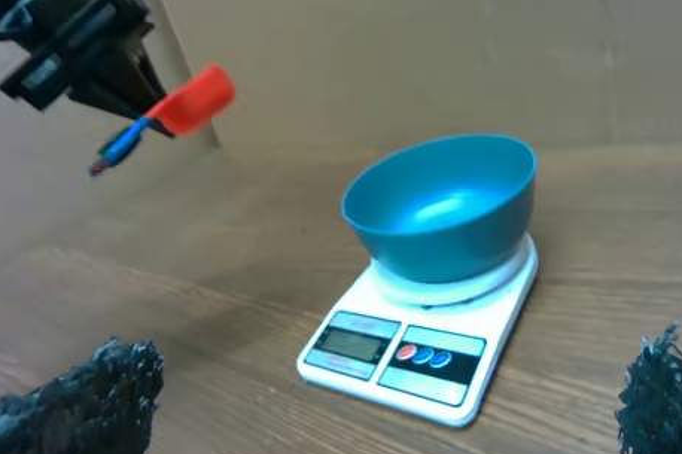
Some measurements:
With x increasing rightward in the image, would sorting the list [the red button located at (407, 350), the orange scoop located at (201, 98)] by descending x leave it unchanged?
Answer: yes
After swapping the positions of the orange scoop located at (201, 98) and the red button located at (407, 350) in an editor, which side of the red button located at (407, 350) is the orange scoop located at (201, 98) on, right or left?
Answer: right
